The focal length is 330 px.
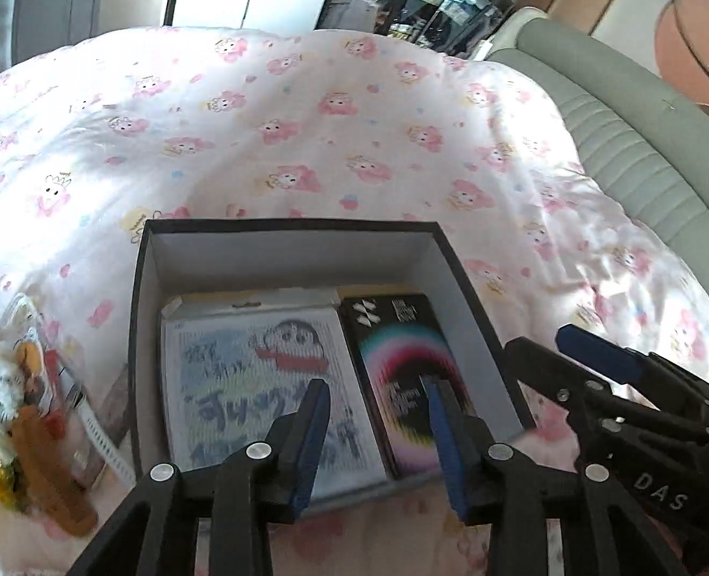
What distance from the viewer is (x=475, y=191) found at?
583 mm

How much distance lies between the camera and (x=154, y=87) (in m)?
0.516

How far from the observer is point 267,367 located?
26.9 cm

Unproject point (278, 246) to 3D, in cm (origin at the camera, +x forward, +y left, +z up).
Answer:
(30.7, 7.2, 4.0)

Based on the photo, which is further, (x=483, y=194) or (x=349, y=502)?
(x=483, y=194)

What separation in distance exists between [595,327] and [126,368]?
59.9cm

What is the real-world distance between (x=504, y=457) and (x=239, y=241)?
27.3 cm

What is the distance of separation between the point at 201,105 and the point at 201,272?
0.467 m

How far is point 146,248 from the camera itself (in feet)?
0.753

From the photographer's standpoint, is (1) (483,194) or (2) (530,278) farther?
(1) (483,194)

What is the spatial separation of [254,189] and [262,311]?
0.216 m

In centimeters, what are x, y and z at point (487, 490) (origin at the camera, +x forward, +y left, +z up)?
(6.3, -3.1, -4.8)

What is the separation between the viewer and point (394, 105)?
67.8 centimetres

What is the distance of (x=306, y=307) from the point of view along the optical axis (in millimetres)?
317

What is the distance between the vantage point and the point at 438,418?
9.9 centimetres

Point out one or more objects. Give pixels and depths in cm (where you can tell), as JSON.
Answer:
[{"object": "plush toy", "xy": [12, 386]}, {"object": "cartoon-printed packet", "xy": [248, 375], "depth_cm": 26.0}, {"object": "black box", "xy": [292, 225], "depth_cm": 29.5}, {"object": "black screen-protector pack", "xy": [405, 363], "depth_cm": 31.0}, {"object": "grey-green padded headboard", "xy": [646, 131]}]

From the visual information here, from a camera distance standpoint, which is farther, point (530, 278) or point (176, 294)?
point (530, 278)

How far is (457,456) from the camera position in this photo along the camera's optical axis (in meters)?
0.076
